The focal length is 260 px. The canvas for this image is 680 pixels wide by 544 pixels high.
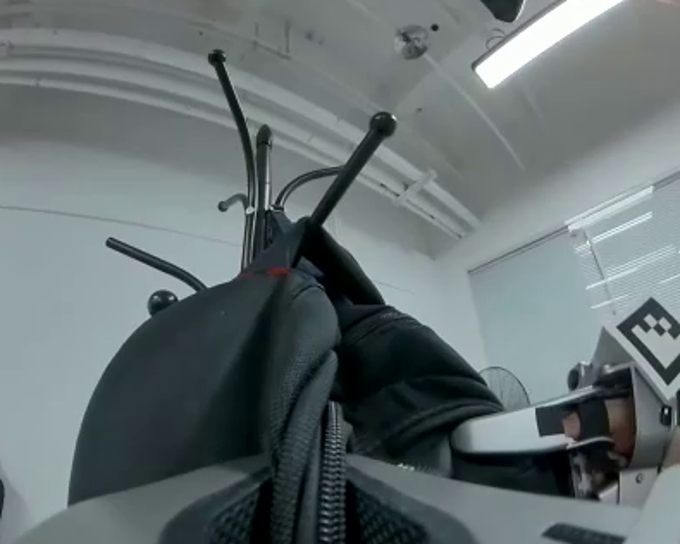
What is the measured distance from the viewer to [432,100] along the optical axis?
7.217 feet

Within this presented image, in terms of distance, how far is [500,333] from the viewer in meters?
2.051

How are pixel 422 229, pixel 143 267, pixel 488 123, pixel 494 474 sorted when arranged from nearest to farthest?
pixel 494 474 → pixel 143 267 → pixel 488 123 → pixel 422 229

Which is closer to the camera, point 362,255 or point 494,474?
point 494,474

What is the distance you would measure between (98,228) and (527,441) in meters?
1.507

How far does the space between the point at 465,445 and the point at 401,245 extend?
2350mm

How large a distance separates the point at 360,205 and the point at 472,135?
1424mm

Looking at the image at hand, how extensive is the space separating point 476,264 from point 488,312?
45.9 cm

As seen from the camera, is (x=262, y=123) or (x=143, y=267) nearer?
(x=143, y=267)

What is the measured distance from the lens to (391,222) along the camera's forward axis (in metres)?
2.472

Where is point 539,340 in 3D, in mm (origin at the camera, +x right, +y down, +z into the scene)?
(1594, 461, 1791)

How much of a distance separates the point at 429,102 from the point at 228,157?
180.8 cm

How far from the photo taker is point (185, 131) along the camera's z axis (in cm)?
151.0

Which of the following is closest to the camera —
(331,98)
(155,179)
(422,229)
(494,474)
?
(494,474)

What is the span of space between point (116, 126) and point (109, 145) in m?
0.192

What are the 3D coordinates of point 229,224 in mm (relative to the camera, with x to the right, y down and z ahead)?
(-609, -284, 1398)

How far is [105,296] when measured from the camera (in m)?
0.837

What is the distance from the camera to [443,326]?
2270 millimetres

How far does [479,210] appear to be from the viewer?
2.455m

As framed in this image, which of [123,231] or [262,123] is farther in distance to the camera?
[262,123]

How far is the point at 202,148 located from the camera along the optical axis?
152.9 centimetres

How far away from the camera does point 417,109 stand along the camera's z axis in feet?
7.423

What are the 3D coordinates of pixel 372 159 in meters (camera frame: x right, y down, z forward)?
(0.221, -0.742, 1.712)
